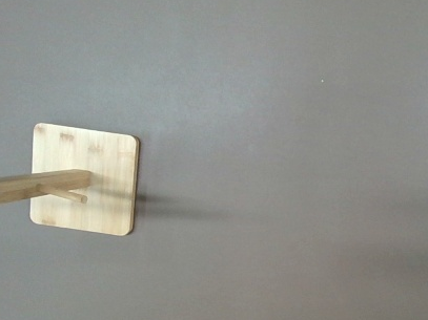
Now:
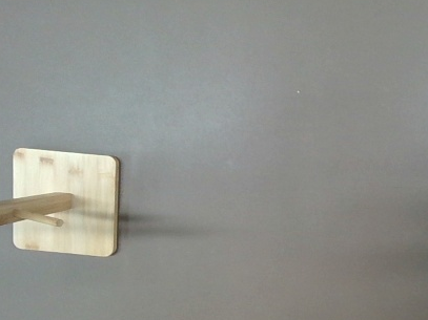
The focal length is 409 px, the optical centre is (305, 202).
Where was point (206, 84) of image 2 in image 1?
[230, 68]
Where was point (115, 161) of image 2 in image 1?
[135, 140]
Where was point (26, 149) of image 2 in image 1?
[47, 124]
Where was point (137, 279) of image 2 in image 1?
[151, 259]
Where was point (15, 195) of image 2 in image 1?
[33, 170]
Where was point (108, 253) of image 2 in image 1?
[124, 232]
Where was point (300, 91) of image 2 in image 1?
[324, 80]
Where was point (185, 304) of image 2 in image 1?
[198, 287]
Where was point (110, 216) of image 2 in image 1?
[128, 196]
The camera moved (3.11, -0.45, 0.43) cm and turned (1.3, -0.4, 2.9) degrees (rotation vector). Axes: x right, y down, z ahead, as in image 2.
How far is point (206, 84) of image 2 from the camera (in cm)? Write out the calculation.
In image 1: (230, 68)
Lens distortion: small
Corrected for the turn = (230, 68) rotated by (-1.3, 0.4, -2.9) degrees = (227, 82)
Disparity in x = 227 − 206 = 21 px
Pixels from centre = 227 − 305 = -78 px
Depth = (focal length × move right − pixels from centre × move ahead) / disparity = (409 × 3.11 − (-78) × 0.43) / 21 = (1271.99 − (-33.54)) / 21 = 1305.53 / 21 = 62.2 cm
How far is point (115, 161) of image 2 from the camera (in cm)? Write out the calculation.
In image 1: (135, 140)
Lens distortion: small
Corrected for the turn = (135, 140) rotated by (-1.3, 0.4, -2.9) degrees = (136, 158)
Disparity in x = 136 − 115 = 21 px
Pixels from centre = 136 − 305 = -169 px
Depth = (focal length × move right − pixels from centre × move ahead) / disparity = (409 × 3.11 − (-169) × 0.43) / 21 = (1271.99 − (-72.67)) / 21 = 1344.66 / 21 = 64.0 cm
